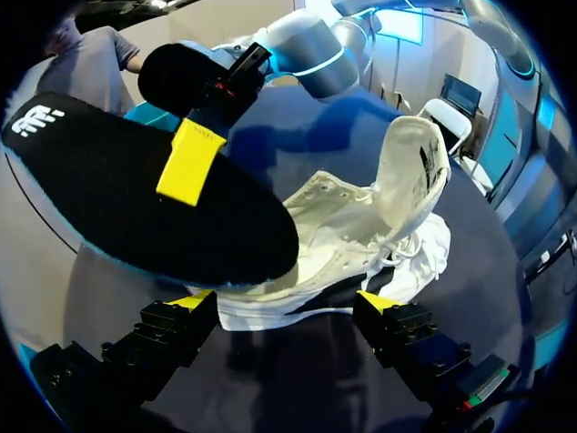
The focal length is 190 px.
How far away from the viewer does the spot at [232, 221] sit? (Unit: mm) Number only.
93

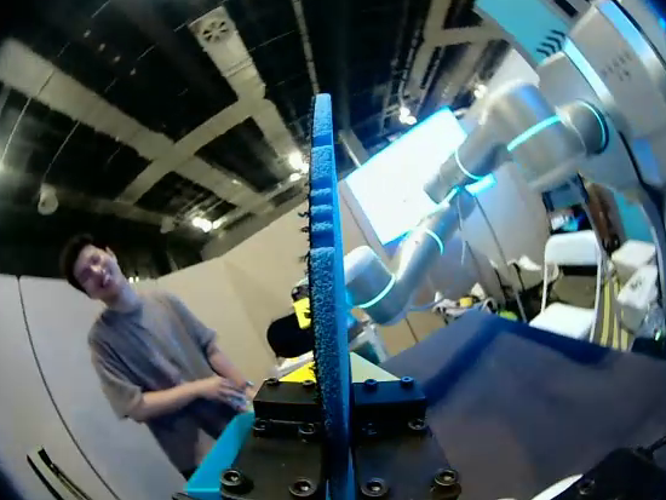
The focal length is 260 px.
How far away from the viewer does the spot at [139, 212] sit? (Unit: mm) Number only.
4347

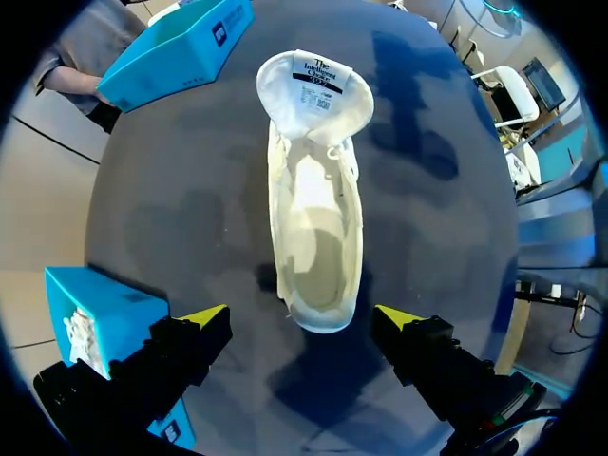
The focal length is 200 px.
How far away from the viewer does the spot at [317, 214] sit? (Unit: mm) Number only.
240

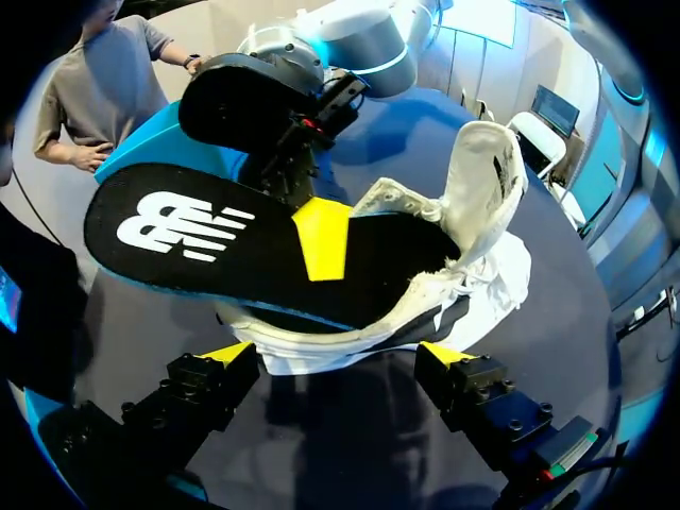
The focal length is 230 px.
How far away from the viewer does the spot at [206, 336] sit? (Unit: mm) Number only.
198

